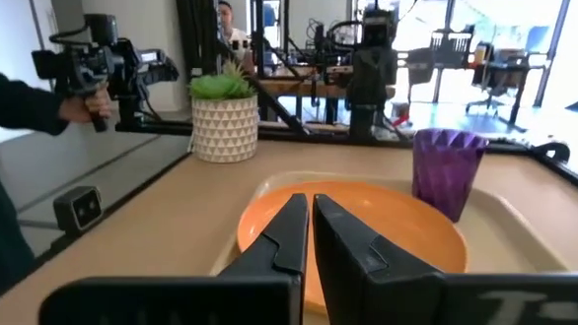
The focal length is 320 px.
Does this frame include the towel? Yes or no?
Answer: No
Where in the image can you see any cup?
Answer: <448, 173>
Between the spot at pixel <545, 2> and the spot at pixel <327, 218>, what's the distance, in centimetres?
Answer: 507 cm
